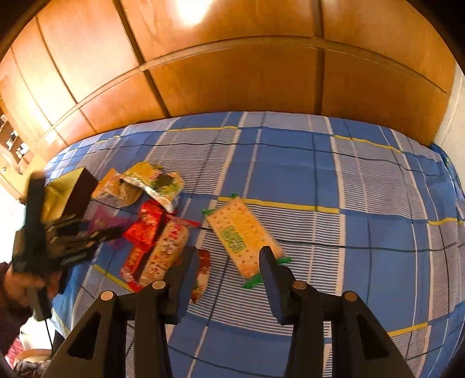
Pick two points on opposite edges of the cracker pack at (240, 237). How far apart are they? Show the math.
True span: about 4.8 cm
Opposite edges: (224, 248), (261, 224)
Span in the image = sqrt((261 - 224)^2 + (248 - 224)^2) = 44 px
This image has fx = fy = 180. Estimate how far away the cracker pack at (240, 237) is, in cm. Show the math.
Distance from the camera = focal length * true span / span in the image = 180 * 4.8 / 44 = 19.6 cm
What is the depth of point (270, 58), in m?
0.249
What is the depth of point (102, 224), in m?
0.225
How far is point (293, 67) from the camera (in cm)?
25.1
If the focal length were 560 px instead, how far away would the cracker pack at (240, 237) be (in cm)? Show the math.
Distance from the camera = focal length * true span / span in the image = 560 * 4.8 / 44 = 61.1 cm
